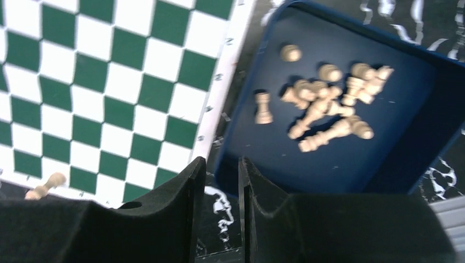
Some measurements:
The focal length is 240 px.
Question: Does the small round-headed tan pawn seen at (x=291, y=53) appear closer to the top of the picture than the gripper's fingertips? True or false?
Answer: true

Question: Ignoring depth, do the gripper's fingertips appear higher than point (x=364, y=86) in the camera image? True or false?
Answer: false

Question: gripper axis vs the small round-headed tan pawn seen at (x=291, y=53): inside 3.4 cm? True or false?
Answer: false

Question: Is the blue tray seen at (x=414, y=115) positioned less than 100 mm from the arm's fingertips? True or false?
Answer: false

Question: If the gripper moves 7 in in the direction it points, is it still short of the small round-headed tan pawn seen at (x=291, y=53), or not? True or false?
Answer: false

